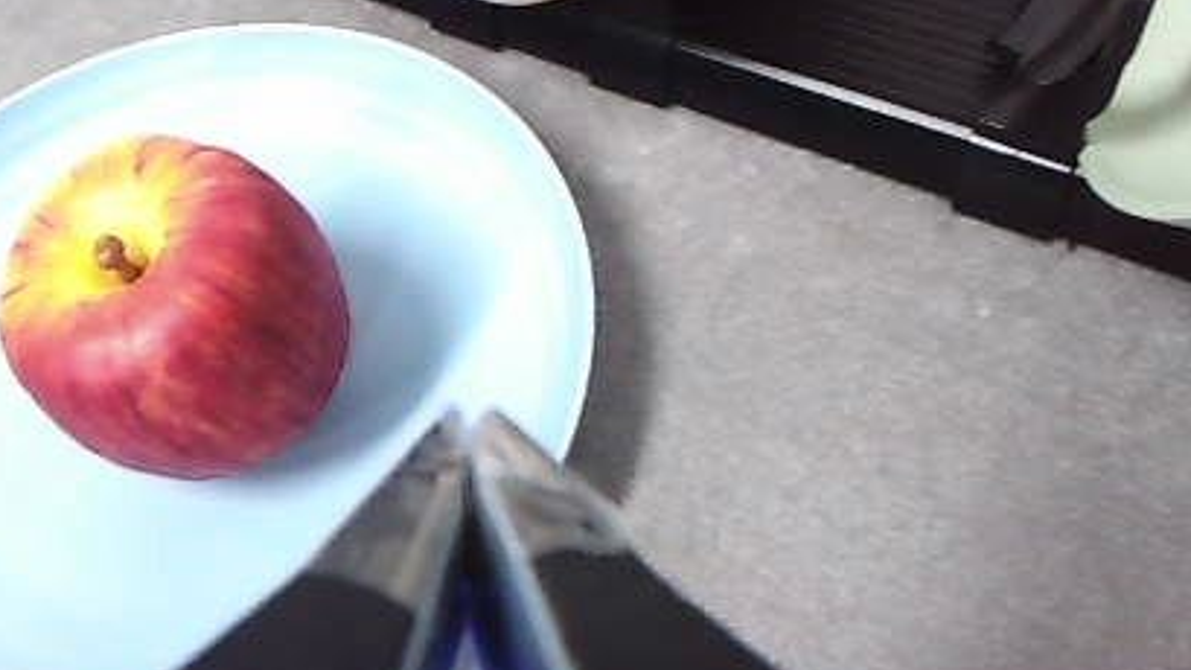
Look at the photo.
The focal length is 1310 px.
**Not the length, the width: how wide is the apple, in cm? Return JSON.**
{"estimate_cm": 7.4}

